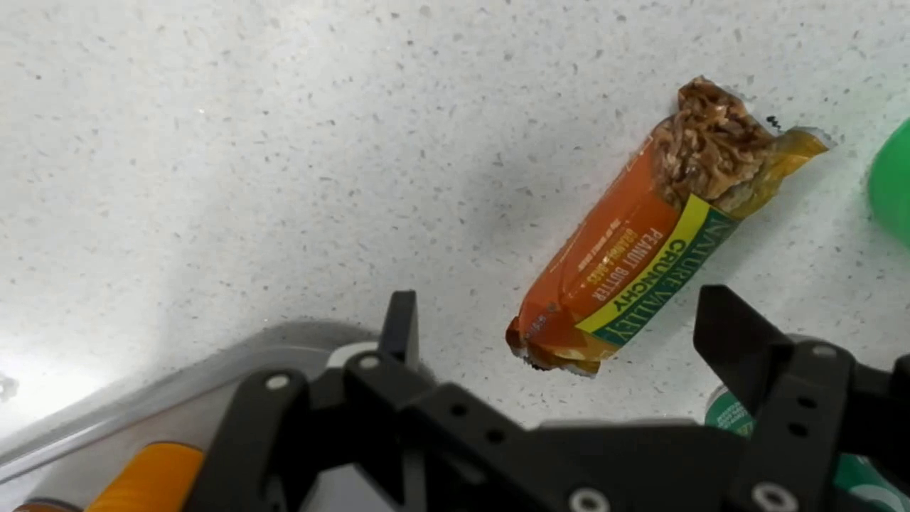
Query: which of the granola bar and the white countertop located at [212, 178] does the camera see from farther away
Result: The white countertop.
Query: Is the granola bar's width under 2cm? Reply YES or NO.
Result: NO.
Query: What is the longest dimension of the granola bar, in cm?
Result: Around 11.9cm.
